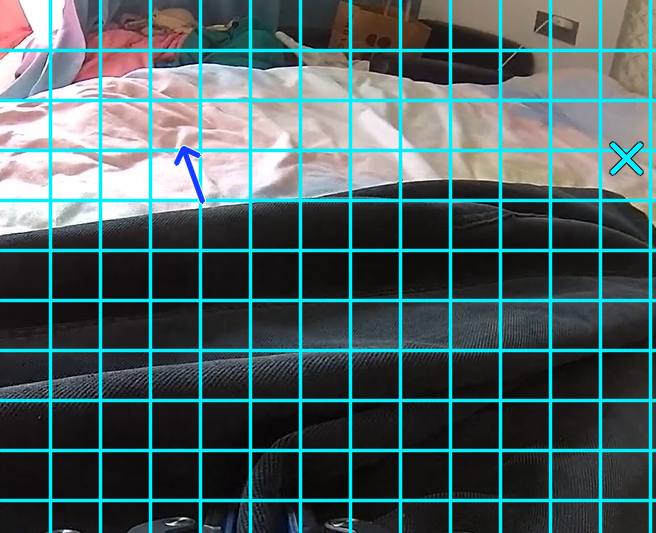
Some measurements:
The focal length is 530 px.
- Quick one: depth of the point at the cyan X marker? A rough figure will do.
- 0.9 meters.
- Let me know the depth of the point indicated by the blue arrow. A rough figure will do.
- 0.5 meters.
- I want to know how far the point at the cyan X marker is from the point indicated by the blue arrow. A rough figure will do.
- 0.8 meters.
